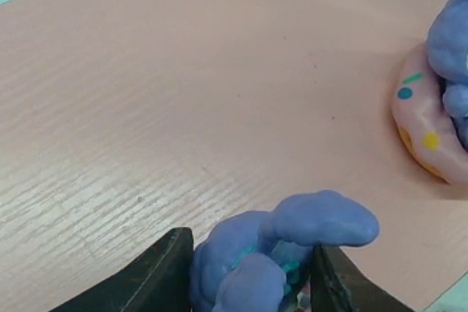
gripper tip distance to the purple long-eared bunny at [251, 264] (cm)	2.7
